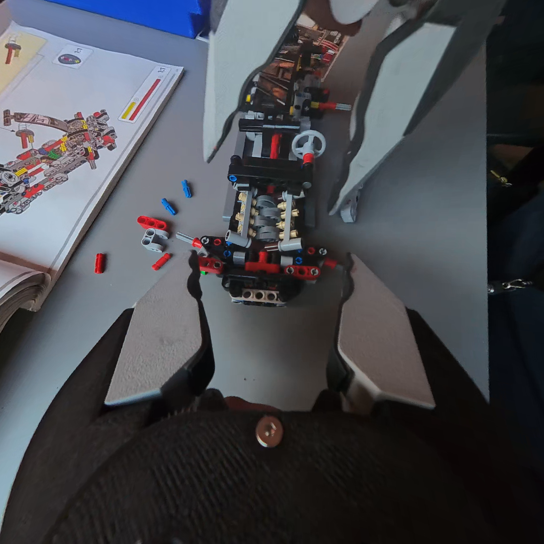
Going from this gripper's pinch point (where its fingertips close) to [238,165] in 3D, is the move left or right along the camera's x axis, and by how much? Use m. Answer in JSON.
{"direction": "left", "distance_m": 0.021}

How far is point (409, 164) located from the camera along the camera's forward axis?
0.718 ft

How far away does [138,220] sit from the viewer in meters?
0.180

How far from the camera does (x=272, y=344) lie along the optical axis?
16.0 centimetres

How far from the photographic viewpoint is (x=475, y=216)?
0.663ft

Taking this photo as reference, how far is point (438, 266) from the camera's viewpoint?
0.185 meters

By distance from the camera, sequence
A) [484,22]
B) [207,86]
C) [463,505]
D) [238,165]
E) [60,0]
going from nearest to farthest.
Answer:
[463,505] < [484,22] < [207,86] < [238,165] < [60,0]

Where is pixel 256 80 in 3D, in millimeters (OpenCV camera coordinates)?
(-11, -131, 156)

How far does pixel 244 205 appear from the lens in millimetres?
153

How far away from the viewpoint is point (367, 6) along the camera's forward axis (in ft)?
0.346

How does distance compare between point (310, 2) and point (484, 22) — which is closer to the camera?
point (484, 22)

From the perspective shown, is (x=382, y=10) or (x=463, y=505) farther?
(x=382, y=10)

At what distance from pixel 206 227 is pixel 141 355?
134mm

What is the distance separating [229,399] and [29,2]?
0.504 meters

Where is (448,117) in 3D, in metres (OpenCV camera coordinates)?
(0.188, -0.164, 0.242)

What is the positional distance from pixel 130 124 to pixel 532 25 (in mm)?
906

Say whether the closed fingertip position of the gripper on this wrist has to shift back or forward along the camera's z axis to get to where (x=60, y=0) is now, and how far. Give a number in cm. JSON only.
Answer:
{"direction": "forward", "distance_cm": 12.0}

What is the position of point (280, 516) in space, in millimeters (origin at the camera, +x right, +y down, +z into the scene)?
(1, 42, 39)

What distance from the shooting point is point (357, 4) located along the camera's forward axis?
0.346 ft

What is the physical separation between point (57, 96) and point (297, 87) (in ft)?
0.771

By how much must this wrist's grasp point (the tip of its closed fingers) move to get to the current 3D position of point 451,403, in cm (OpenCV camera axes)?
(4.6, 4.9, -9.4)

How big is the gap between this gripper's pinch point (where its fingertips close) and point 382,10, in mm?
393

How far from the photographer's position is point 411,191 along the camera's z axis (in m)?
0.208

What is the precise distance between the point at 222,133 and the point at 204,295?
0.107m

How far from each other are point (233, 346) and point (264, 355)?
23 millimetres

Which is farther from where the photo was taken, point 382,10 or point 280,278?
point 382,10

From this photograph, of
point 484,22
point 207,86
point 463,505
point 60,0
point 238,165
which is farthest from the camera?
point 60,0
